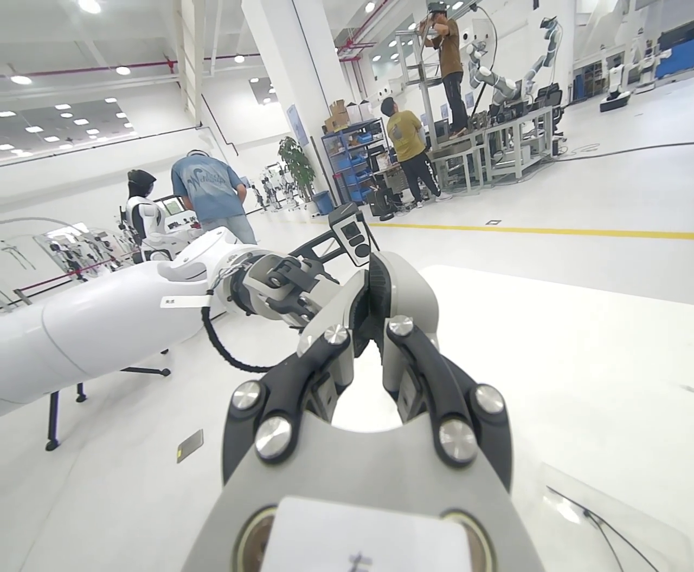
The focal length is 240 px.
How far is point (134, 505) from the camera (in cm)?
110.2
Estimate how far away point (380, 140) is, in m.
4.77
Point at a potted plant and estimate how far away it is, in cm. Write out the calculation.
Position in the image: (290, 151)
Opposite edges: (283, 139), (312, 191)
Size in the image = √((312 − 283)² + (191 − 139)²) = 60 px
True size ≈ 122.1 cm
Depth = focal length × true size ÷ size in the image = 240 × 122.1 ÷ 60 = 488.4 cm
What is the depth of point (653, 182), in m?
2.23
